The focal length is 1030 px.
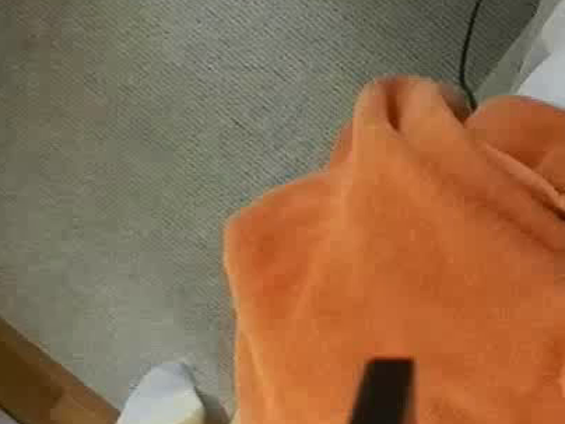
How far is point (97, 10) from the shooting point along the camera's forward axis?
136.6cm

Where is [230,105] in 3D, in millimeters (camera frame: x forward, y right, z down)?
(1332, -60, -131)

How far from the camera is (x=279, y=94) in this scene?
1.30 m

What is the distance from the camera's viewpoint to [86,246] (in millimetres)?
1455

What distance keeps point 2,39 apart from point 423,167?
3.271ft

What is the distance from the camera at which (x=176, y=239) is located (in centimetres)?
140.4

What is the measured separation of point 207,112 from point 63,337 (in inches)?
15.59

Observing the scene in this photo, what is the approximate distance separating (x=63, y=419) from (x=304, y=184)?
0.97 meters

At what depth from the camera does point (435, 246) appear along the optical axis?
51.5 centimetres

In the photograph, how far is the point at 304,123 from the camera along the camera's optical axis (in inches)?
51.28

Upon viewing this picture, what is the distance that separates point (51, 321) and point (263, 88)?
0.46 metres

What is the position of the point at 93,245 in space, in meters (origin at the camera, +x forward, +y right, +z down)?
(1.451, -0.245, 0.048)

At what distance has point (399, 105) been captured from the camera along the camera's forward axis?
64.2cm

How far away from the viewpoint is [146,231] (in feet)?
4.66

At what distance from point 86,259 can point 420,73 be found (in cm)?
53.1

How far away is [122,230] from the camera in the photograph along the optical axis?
143.0 centimetres

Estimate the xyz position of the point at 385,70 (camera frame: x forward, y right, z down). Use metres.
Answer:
(1.250, 0.125, -0.170)
